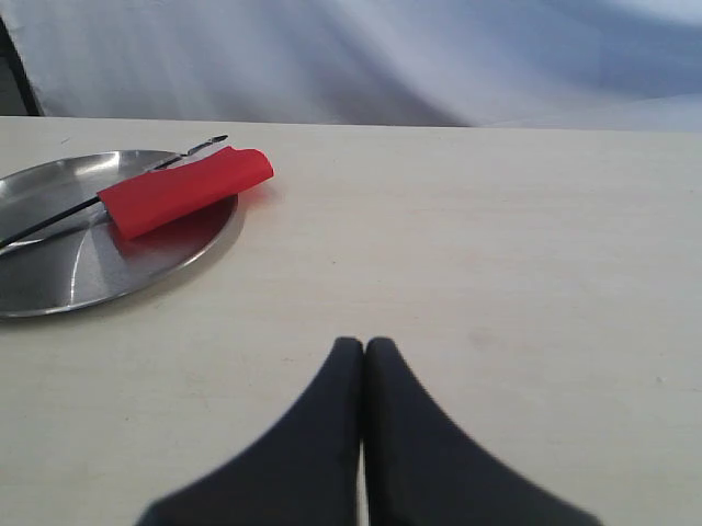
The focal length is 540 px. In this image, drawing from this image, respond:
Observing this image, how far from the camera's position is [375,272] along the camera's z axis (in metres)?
0.457

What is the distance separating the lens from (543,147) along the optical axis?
2.179 ft

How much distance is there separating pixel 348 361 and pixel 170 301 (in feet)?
1.173

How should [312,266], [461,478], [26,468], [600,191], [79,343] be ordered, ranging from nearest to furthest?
[461,478], [26,468], [79,343], [312,266], [600,191]

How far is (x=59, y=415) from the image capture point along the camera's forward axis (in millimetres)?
340

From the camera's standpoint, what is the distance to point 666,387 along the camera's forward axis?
0.353 m

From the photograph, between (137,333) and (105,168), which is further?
(105,168)

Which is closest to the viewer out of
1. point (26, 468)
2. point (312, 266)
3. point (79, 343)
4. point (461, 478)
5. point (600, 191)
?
point (461, 478)

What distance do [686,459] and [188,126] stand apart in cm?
65.3

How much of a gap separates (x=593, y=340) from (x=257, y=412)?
240 millimetres

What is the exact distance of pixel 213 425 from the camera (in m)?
0.332

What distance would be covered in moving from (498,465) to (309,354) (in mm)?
317

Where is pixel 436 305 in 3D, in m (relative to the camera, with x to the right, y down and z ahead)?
(0.067, 0.050, 0.422)

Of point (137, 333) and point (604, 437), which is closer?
point (604, 437)

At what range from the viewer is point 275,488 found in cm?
6.0

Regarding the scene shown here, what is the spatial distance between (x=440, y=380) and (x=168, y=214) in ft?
0.961

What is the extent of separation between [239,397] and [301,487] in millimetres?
305

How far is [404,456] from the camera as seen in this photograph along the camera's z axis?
70 millimetres

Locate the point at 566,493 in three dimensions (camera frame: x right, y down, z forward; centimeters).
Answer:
(11.7, 13.6, 29.3)

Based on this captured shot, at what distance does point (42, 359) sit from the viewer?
0.380m

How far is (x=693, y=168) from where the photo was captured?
61.1 cm

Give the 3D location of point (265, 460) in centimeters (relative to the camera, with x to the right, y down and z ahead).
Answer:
(-1.1, 2.8, 6.8)
